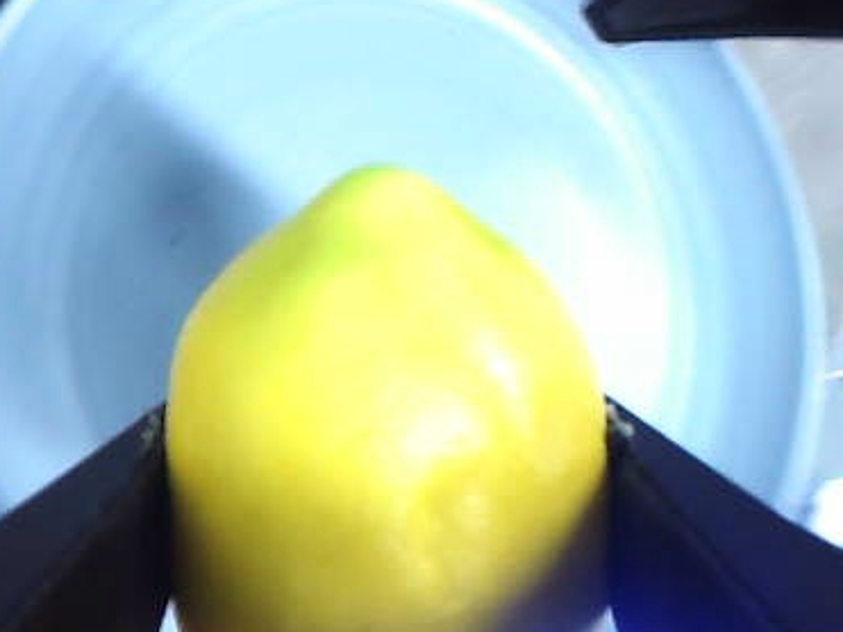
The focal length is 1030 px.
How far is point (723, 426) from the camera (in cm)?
26.8
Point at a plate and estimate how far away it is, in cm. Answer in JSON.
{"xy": [328, 64], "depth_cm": 25.4}
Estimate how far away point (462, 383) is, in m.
0.106
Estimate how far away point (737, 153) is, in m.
0.263
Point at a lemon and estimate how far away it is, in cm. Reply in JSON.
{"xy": [382, 551], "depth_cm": 10.2}
